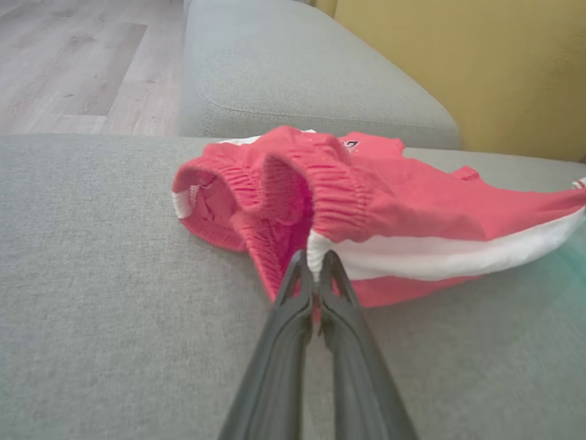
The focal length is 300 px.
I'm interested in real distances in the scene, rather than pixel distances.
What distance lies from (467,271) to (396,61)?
927 millimetres

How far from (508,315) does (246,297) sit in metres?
0.18

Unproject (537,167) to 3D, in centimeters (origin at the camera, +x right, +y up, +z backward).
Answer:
(37.6, 8.2, -42.9)

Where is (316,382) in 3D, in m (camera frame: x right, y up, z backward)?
(0.012, -0.085, -0.151)

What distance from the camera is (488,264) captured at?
0.16 m

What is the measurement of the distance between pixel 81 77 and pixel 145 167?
1.27 m

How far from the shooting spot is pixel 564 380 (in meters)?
0.17

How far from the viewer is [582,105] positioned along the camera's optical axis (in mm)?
532

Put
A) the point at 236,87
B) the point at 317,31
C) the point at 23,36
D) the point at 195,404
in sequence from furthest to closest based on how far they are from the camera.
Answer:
the point at 23,36
the point at 317,31
the point at 236,87
the point at 195,404

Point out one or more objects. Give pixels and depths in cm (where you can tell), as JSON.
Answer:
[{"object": "garment", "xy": [412, 202]}, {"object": "yellow back cushion", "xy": [503, 62], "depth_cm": 56.8}]

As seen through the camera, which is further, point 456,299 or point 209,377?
point 456,299

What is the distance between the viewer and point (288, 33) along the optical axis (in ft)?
2.51

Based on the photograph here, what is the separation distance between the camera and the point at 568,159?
64.0 cm

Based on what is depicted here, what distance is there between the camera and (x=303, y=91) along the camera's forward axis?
20.84 inches

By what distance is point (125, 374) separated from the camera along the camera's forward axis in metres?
0.14

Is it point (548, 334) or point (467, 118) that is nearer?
point (548, 334)

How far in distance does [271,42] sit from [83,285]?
2.181ft

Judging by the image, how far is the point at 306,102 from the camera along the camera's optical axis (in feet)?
1.70
